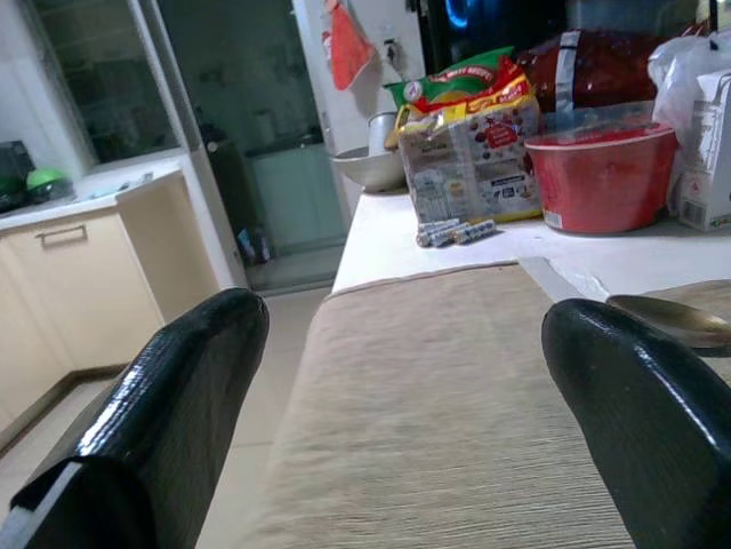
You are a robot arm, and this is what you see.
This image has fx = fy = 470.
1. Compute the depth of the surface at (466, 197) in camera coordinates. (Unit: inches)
19.6 in
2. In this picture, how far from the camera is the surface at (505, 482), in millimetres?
187 mm
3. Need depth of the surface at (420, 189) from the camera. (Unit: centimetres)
50.9 cm
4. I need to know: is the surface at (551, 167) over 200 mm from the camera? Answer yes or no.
yes
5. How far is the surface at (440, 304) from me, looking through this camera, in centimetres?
34.5 cm
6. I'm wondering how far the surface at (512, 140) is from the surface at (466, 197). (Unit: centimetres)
7.4 cm
